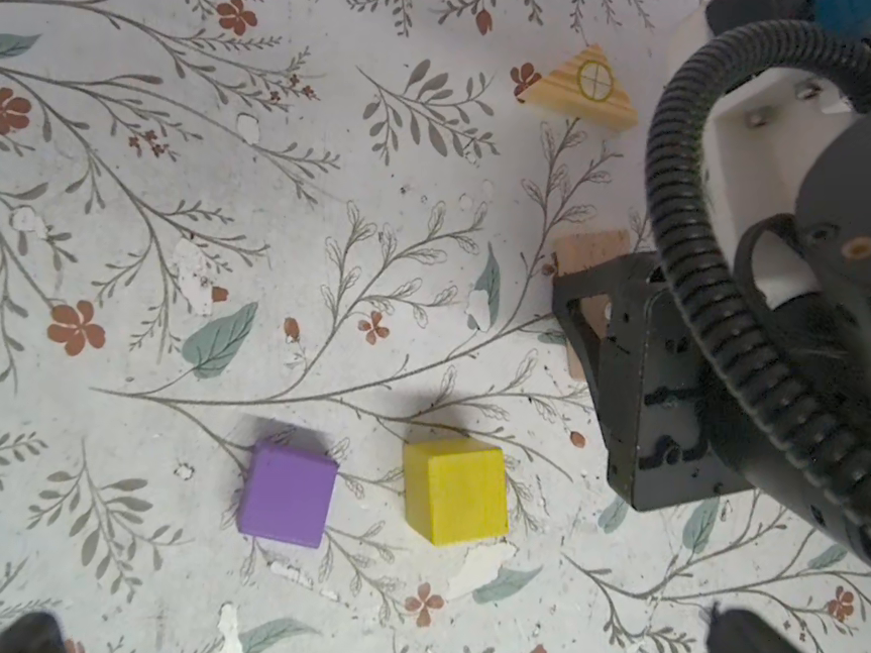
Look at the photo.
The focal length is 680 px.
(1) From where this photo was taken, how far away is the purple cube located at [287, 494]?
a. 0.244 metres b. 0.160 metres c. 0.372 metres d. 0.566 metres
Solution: a
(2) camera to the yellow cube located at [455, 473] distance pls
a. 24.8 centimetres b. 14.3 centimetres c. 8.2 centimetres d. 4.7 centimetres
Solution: a
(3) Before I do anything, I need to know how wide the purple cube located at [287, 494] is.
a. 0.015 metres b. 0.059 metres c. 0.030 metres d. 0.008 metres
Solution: c
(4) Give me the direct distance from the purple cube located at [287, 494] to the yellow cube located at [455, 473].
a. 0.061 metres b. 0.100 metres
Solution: a
